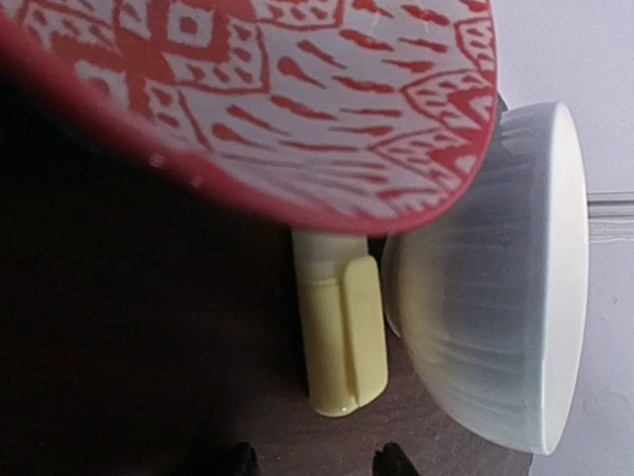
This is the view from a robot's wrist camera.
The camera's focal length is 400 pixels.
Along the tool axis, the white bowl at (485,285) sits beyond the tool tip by 13 mm.
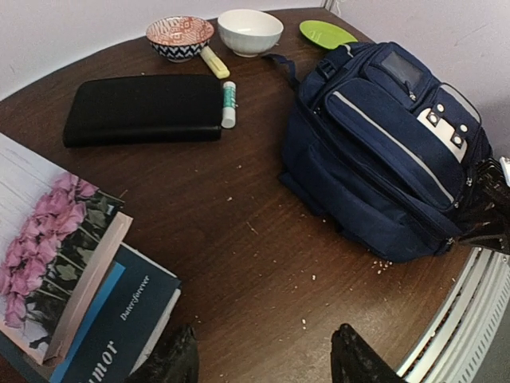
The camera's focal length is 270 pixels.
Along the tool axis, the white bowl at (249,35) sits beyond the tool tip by 397 mm.
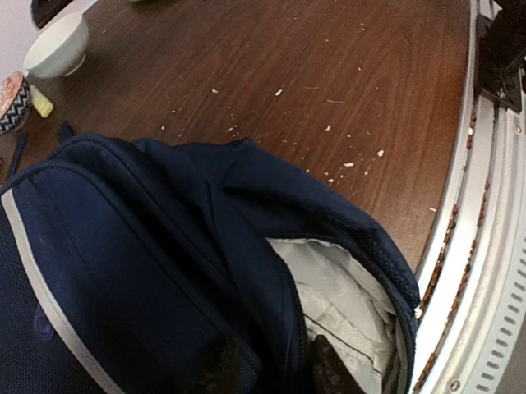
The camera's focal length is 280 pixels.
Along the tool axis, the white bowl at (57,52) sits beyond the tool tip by 264 mm.
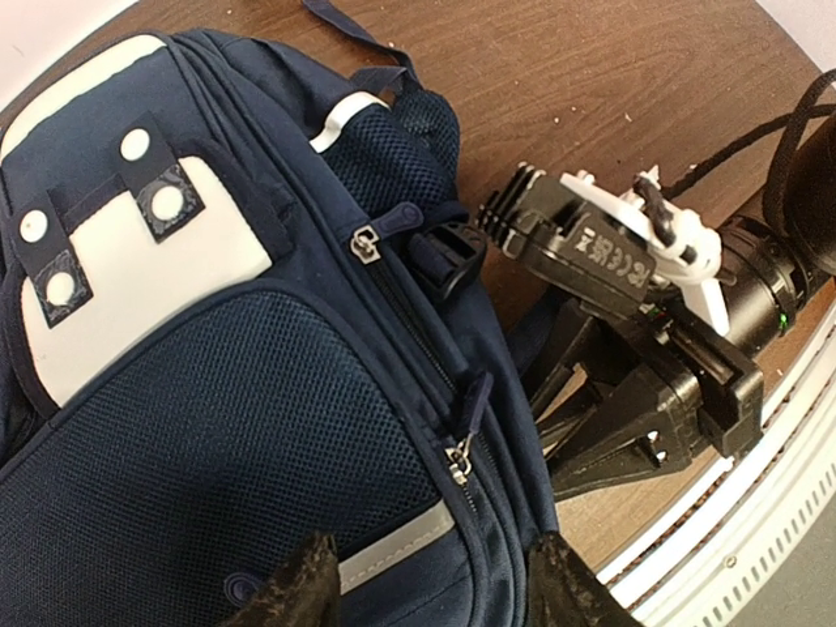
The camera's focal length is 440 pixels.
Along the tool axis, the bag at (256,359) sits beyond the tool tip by 58 mm.
